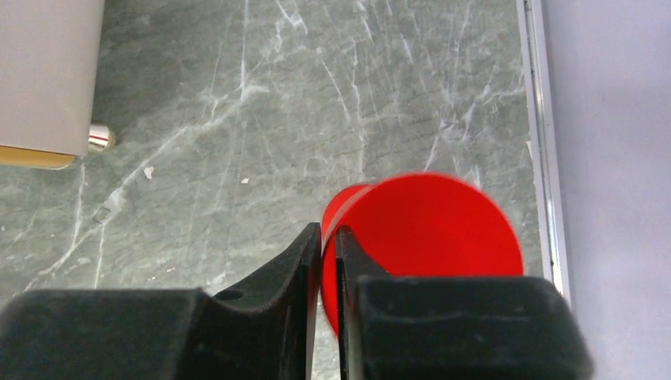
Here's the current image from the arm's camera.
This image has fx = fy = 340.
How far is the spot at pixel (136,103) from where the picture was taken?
27.2 cm
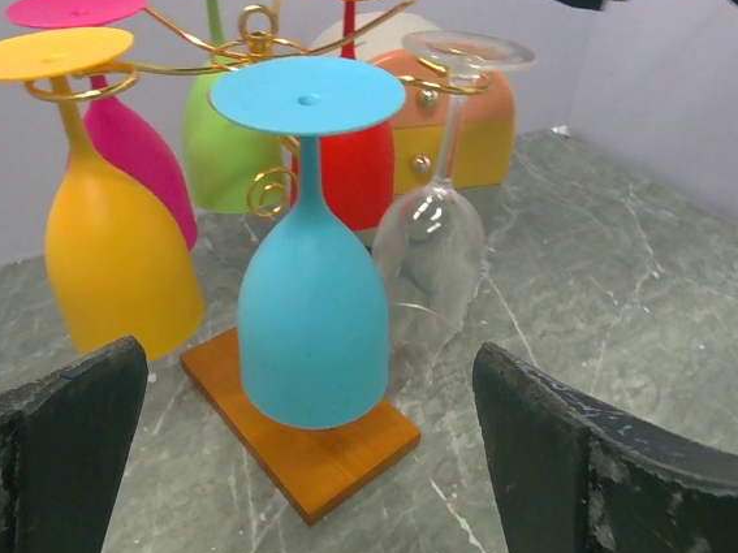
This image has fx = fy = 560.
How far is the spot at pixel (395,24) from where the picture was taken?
62.3 cm
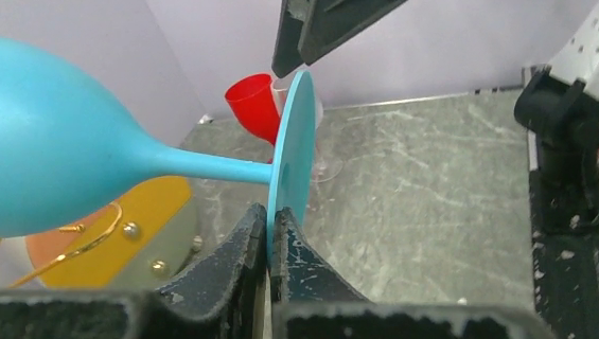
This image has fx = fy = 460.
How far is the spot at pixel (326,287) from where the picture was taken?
8.3 cm
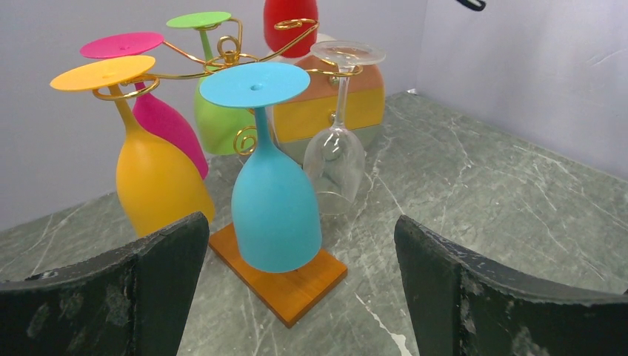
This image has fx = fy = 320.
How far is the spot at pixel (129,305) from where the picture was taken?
8.5 cm
